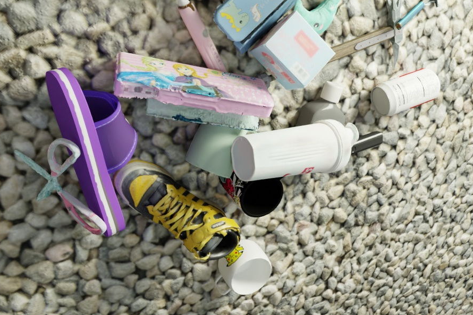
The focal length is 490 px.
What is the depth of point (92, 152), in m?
0.664
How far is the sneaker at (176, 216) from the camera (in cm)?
81.0
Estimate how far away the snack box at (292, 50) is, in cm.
78.2
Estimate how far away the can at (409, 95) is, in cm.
99.2
